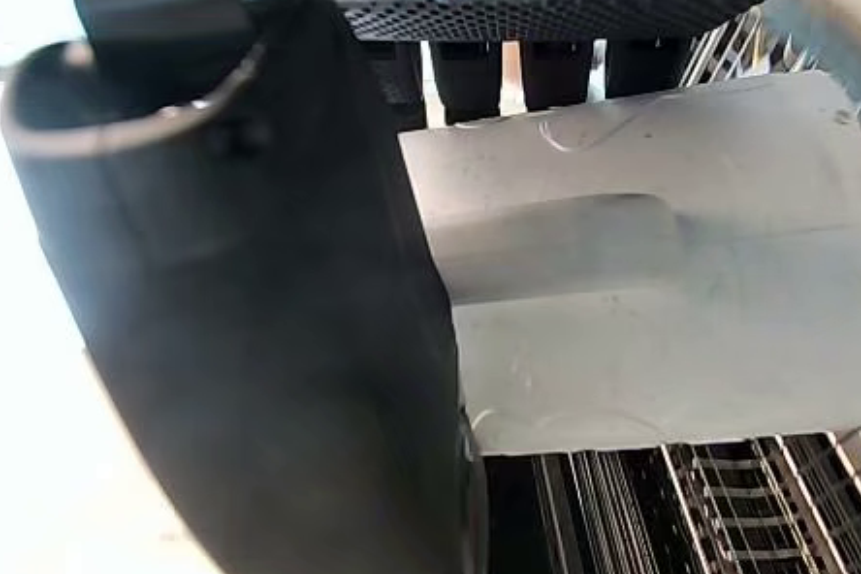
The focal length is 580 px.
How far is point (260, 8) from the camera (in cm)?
4.9
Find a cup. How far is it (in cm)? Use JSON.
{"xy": [656, 260], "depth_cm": 8.7}
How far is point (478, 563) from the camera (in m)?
0.075
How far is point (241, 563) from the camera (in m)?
0.061
